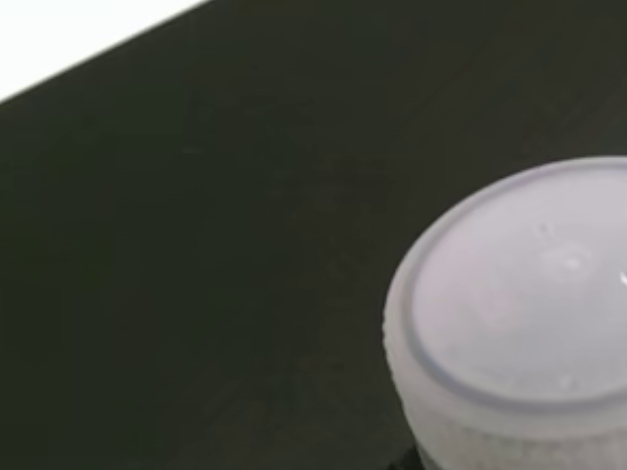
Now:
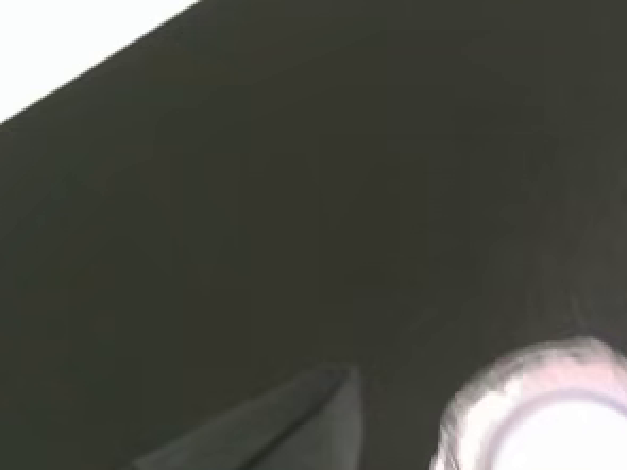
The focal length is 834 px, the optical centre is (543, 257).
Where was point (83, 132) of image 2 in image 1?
out of view
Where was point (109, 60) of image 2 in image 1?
[7, 103]
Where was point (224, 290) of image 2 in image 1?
[117, 344]
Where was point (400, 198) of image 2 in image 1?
[303, 261]
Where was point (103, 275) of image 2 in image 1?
out of view
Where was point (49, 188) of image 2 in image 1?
out of view
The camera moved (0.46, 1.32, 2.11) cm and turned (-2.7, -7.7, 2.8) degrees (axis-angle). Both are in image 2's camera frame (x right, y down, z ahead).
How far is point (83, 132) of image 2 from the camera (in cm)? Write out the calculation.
In image 1: out of view, so can't triangulate
Depth ≈ 38.2 cm
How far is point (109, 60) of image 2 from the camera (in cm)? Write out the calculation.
In image 1: (7, 103)
Lens distortion: too large to triangulate
Depth ≈ 39.6 cm
